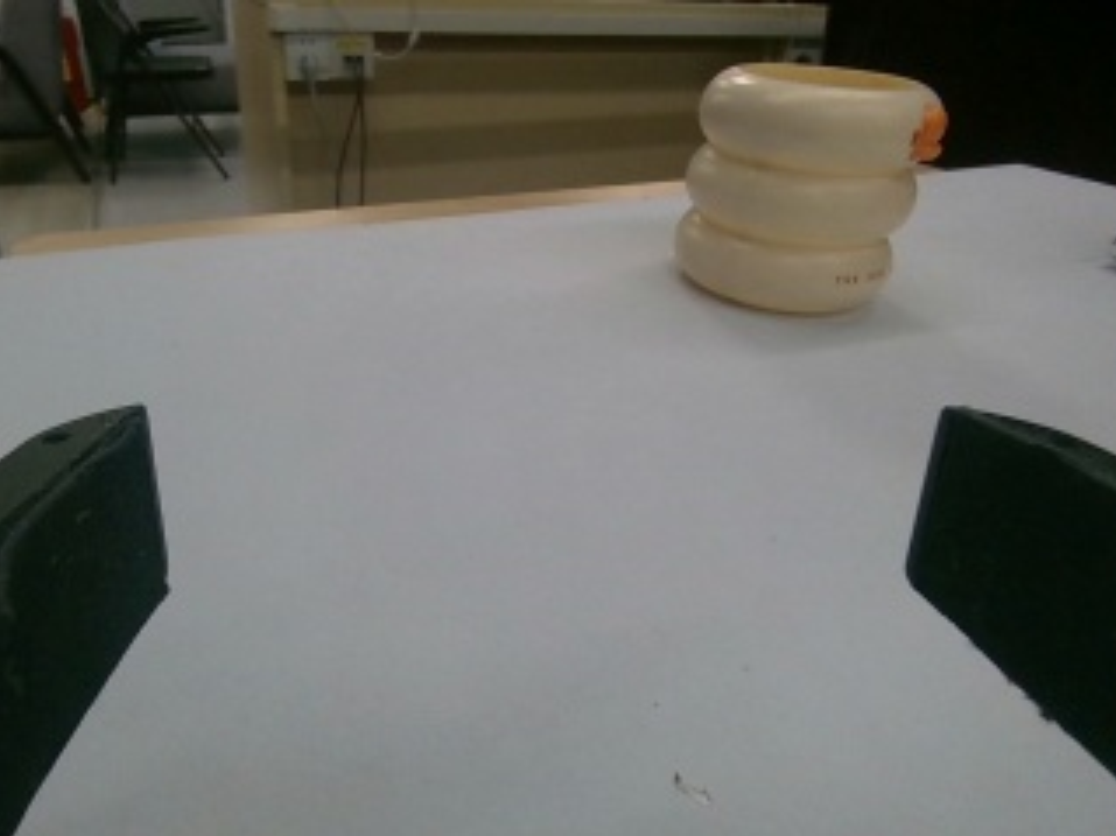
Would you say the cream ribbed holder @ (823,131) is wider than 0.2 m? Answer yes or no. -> no
